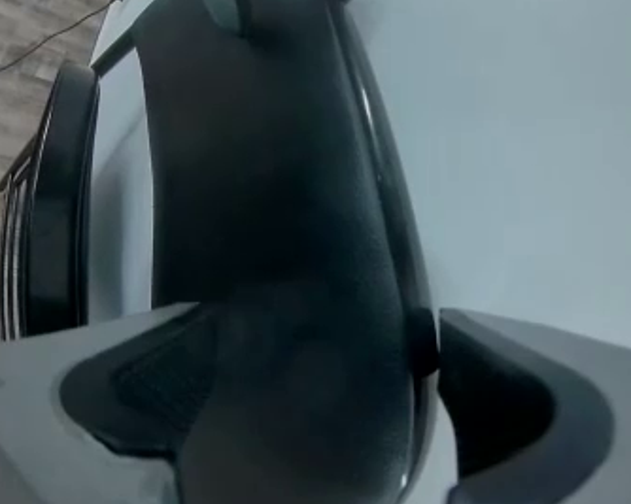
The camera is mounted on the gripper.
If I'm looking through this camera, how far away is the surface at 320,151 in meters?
~0.095 metres
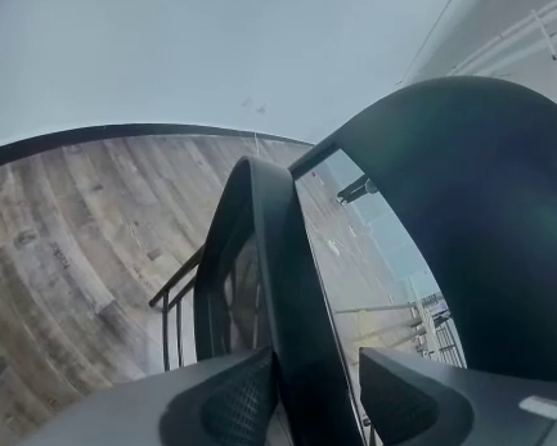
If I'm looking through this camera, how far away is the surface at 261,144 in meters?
~2.067 metres
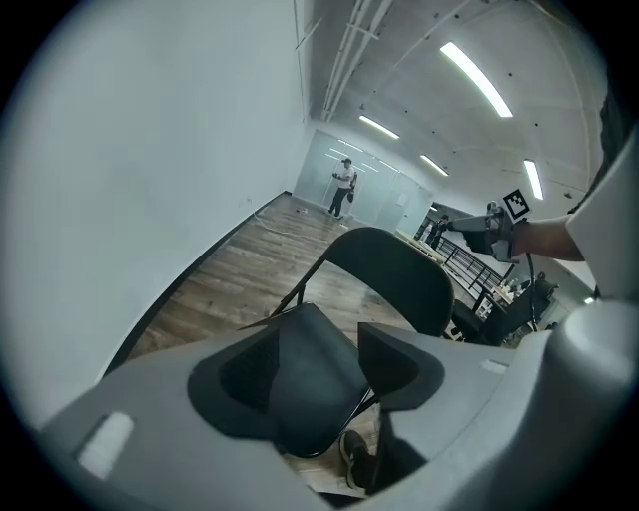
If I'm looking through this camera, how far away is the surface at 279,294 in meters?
~1.081 metres
